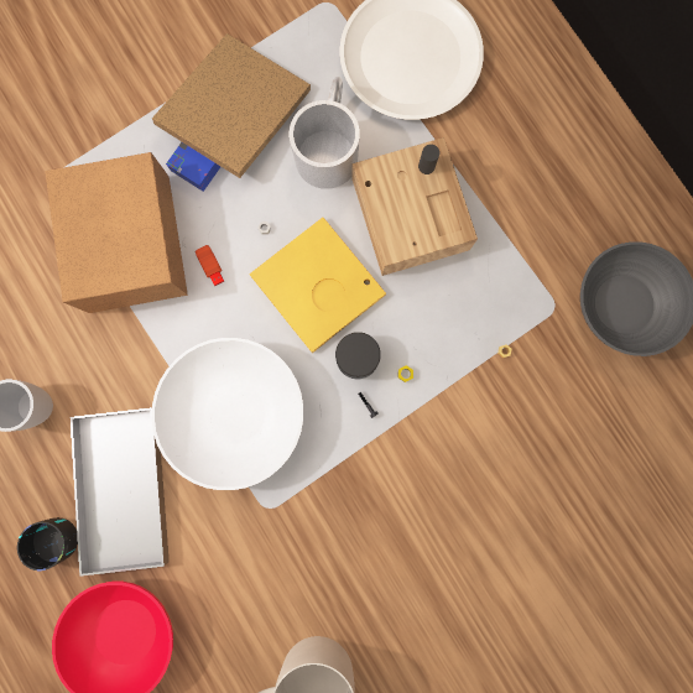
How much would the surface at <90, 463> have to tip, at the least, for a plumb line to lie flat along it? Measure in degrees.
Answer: 90
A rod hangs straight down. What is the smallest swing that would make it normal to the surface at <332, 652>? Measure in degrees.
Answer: 88
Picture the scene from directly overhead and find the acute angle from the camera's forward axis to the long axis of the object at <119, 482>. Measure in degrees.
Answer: 5
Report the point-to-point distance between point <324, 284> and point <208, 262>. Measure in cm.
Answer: 13.2
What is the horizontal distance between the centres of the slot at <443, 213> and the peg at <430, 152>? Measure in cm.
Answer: 5.5
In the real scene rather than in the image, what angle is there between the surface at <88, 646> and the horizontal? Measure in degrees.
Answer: 36
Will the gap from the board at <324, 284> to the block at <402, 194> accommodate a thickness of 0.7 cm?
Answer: Yes
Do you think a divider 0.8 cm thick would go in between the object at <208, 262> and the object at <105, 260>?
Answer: Yes
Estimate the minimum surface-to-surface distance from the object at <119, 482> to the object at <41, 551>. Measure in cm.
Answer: 0.7
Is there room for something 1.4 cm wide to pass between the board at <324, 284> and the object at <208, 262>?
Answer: Yes
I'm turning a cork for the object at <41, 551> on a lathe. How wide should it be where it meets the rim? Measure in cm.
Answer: 4.5
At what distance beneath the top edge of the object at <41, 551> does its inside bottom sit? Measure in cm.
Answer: 2.9
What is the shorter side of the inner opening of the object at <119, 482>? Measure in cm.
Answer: 8.3
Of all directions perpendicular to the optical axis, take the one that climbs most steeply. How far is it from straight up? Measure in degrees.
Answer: 83
